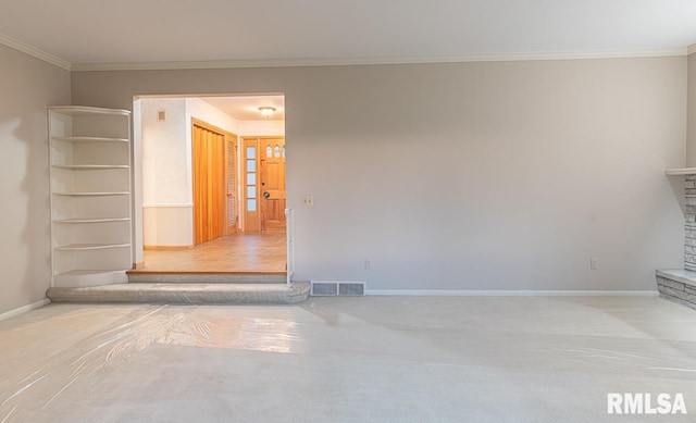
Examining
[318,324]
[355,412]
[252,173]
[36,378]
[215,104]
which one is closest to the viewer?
[355,412]

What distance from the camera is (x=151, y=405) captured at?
7.84ft

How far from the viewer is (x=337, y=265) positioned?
16.2ft

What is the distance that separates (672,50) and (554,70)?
125cm

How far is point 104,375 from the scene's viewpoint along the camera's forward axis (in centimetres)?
277

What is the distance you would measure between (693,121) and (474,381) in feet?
13.2

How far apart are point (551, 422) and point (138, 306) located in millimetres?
4002

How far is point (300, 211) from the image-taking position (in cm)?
491

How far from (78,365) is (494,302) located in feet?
12.5

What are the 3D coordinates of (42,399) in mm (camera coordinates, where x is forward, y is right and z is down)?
(2453, -1779, 1097)

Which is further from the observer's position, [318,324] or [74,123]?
[74,123]

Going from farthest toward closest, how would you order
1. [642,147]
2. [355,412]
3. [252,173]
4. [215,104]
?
[252,173] > [215,104] > [642,147] > [355,412]

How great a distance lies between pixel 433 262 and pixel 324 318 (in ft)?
5.01

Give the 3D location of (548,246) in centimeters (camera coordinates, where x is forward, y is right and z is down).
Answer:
(478, 228, 40)

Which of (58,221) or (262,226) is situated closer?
(58,221)

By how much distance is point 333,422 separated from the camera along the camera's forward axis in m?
2.20

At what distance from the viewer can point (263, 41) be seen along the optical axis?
4.25 meters

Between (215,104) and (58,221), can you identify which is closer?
(58,221)

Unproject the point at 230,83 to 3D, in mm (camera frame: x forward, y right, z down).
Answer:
(4883, -1370, -1489)

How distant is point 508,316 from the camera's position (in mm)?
4008

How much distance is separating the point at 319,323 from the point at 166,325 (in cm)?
138

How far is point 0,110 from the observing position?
4.02 meters

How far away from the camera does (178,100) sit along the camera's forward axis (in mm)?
6648
